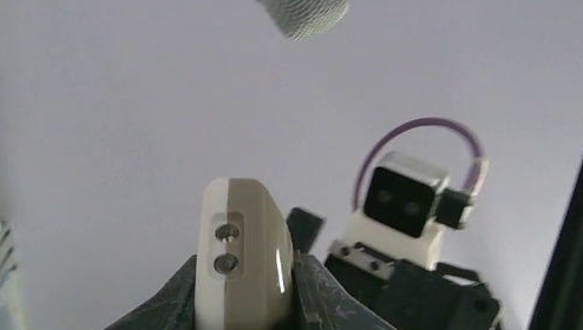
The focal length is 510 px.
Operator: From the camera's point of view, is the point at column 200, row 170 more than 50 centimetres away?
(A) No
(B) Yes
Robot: B
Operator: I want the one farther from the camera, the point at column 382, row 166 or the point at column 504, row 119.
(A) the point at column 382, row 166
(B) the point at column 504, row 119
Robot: B
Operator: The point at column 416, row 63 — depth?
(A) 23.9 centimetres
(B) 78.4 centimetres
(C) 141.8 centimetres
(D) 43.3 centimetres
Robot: B
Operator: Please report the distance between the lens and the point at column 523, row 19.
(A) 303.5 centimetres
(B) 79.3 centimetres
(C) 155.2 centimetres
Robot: B
